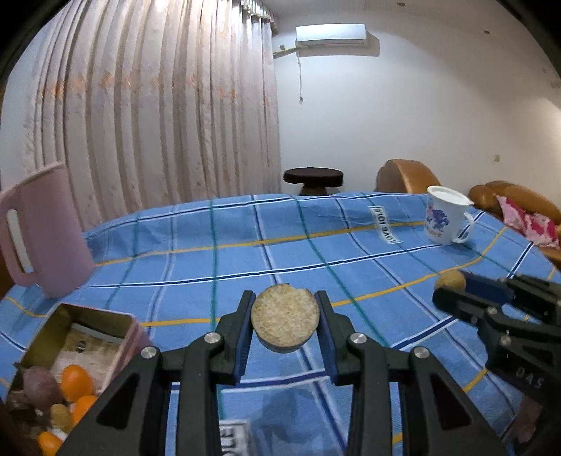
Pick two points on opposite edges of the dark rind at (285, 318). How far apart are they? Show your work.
Actual size ≈ 3.2 cm
Edge pixels: (251, 309), (316, 327)
Size in the image = sqrt((316 - 251)^2 + (327 - 309)^2) = 67 px
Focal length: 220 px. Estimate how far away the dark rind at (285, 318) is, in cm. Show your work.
Depth = focal length * actual size / size in the image = 220 * 3.2 / 67 = 10.5 cm
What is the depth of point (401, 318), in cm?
19.9
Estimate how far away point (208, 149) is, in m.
1.358
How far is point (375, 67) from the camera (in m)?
1.675
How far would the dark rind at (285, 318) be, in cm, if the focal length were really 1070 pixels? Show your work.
Depth = focal length * actual size / size in the image = 1070 * 3.2 / 67 = 51.1 cm
